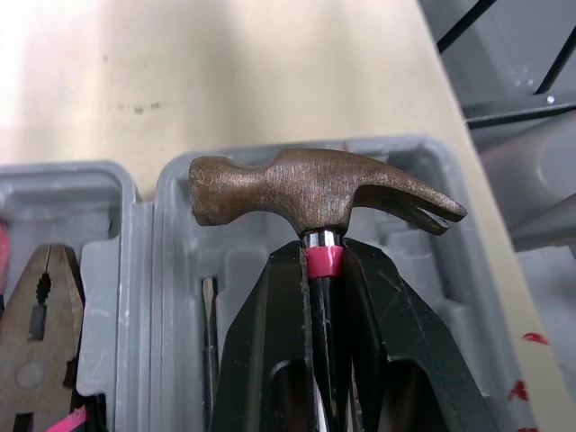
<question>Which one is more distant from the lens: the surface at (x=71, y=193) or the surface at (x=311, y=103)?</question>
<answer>surface at (x=311, y=103)</answer>
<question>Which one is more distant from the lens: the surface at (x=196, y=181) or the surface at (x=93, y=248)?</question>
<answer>surface at (x=93, y=248)</answer>
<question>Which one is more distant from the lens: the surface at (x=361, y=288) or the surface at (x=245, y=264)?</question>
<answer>surface at (x=245, y=264)</answer>
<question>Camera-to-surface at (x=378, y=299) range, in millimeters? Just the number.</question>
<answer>69</answer>
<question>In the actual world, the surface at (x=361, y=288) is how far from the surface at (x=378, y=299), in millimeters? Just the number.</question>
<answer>5</answer>
